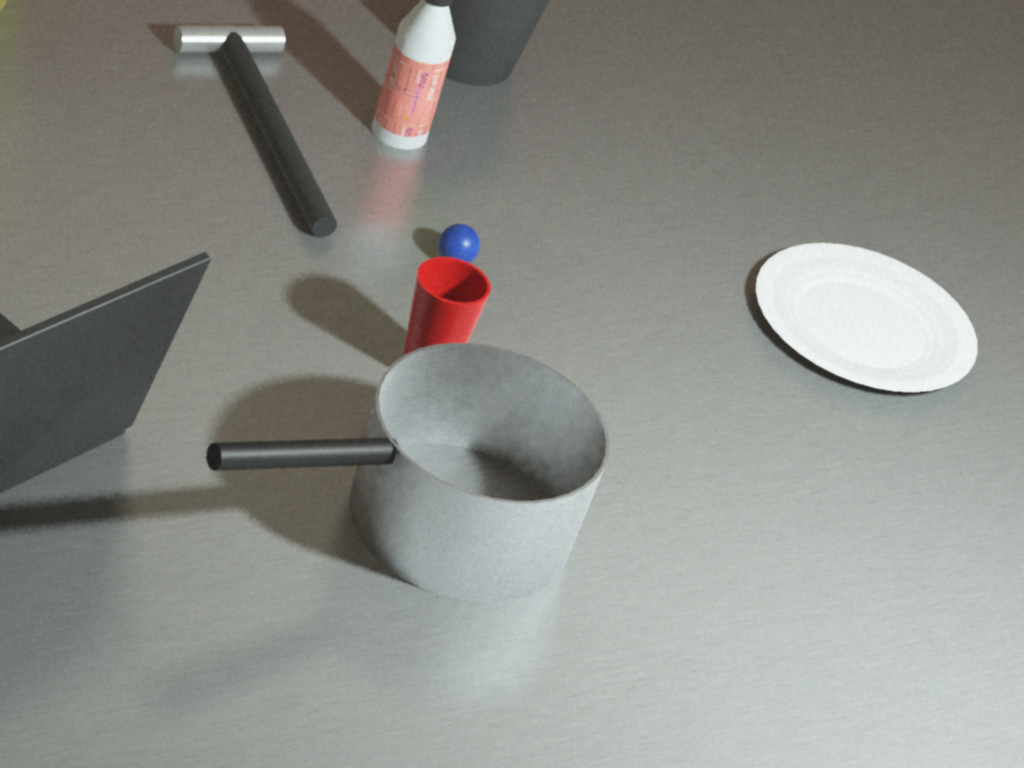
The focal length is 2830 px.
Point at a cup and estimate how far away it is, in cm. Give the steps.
Pixel: (445, 303)
Edges: (412, 304), (479, 315)
Apparent size = sqrt((479 - 412)^2 + (315 - 304)^2) = 68 px
True size: about 6.0 cm
Depth = focal length * true size / apparent size = 2830 * 6.0 / 68 = 249.7 cm
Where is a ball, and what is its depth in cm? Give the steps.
Pixel: (459, 242)
Edges: (440, 237), (479, 246)
Apparent size = sqrt((479 - 440)^2 + (246 - 237)^2) = 40 px
True size: about 3.8 cm
Depth = focal length * true size / apparent size = 2830 * 3.8 / 40 = 268.9 cm
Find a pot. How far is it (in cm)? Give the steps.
Pixel: (470, 445)
Edges: (364, 544), (478, 344)
Apparent size = sqrt((478 - 364)^2 + (544 - 344)^2) = 230 px
True size: about 20.3 cm
Depth = focal length * true size / apparent size = 2830 * 20.3 / 230 = 249.8 cm
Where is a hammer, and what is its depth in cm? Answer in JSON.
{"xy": [263, 106], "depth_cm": 277.5}
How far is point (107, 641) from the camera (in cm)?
219.8
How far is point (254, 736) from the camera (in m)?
2.161
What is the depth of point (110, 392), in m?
2.300
